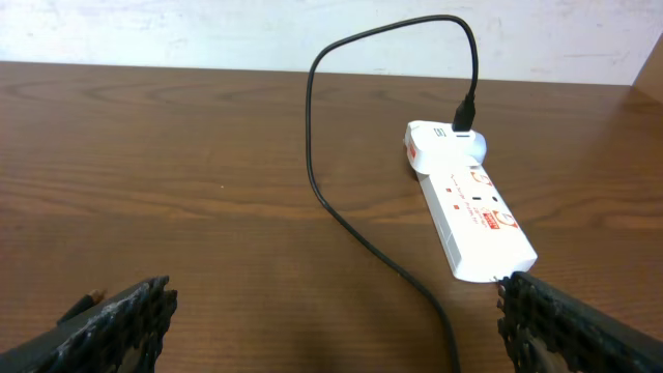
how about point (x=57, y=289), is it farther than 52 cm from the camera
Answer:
No.
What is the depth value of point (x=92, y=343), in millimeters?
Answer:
62 mm.
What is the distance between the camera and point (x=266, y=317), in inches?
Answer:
8.8 in.
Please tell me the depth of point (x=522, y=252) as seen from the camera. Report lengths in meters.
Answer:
0.234 m.
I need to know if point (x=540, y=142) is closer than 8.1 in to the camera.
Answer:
No.
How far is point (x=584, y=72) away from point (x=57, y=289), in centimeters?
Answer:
76.4 cm.
